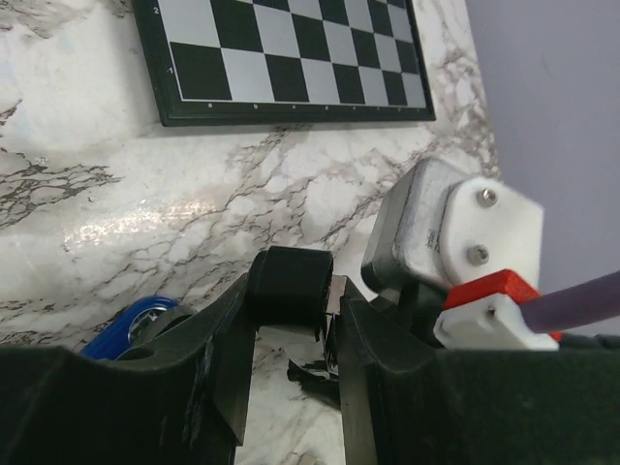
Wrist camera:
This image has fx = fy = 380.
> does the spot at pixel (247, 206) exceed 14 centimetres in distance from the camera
yes
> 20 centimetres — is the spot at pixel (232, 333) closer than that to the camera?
yes
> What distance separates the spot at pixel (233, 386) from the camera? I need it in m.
0.102
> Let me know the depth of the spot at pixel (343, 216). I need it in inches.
13.4
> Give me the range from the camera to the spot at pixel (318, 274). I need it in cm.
13.0
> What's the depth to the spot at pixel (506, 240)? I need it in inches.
4.2
